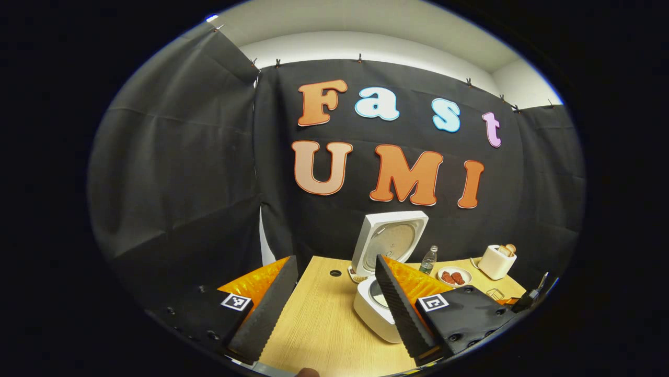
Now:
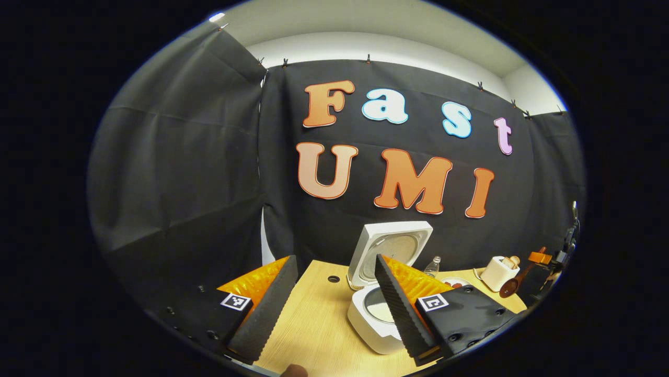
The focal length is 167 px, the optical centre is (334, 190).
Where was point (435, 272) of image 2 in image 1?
[433, 261]
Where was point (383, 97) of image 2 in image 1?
[375, 95]
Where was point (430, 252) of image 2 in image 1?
[427, 242]
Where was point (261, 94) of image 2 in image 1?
[255, 94]
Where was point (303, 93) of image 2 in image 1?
[297, 93]
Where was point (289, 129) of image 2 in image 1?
[284, 128]
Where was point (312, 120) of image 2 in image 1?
[307, 119]
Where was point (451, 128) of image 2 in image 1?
[441, 123]
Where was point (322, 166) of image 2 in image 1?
[318, 163]
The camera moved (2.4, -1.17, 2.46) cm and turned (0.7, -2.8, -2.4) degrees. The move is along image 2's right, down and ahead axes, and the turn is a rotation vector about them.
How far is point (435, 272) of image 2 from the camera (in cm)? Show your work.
In image 1: (433, 261)
Lens distortion: too large to triangulate
Depth by eye ≈ 49.8 cm
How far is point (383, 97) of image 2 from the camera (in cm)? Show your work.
In image 1: (375, 95)
Lens distortion: too large to triangulate
Depth by eye ≈ 69.0 cm
